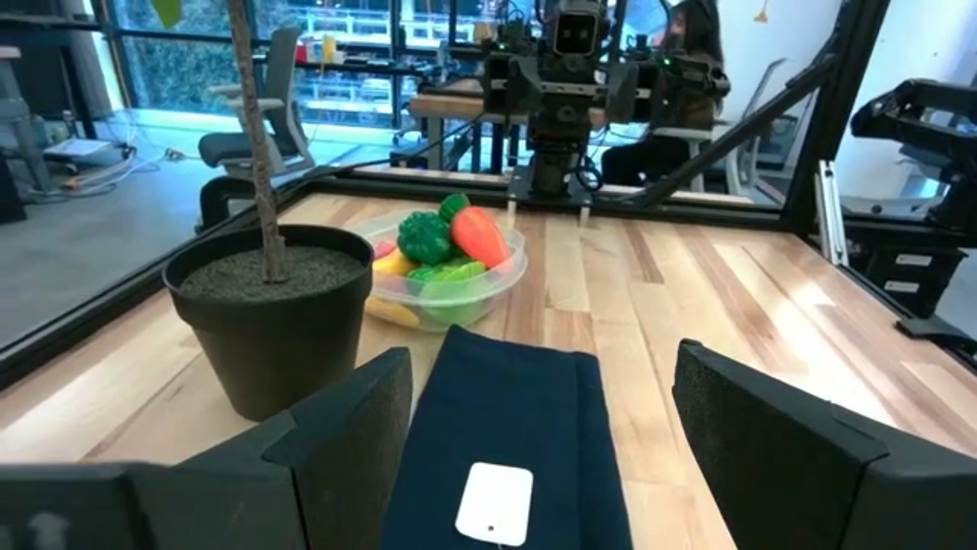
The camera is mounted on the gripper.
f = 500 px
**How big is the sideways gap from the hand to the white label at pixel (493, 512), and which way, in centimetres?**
1.0 centimetres left

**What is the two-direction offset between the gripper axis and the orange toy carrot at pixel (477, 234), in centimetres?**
2.6 centimetres left, 5.8 centimetres down

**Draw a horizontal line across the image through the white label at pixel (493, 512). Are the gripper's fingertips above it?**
yes

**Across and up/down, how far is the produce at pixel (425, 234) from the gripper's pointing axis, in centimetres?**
7.2 centimetres left, 5.7 centimetres down

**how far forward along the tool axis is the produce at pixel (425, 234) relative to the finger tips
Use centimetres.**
approx. 33.5 centimetres

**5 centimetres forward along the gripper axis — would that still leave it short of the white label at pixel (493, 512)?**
yes

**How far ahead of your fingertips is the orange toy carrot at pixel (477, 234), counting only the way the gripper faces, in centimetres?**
approx. 33.8 centimetres

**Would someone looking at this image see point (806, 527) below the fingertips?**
yes

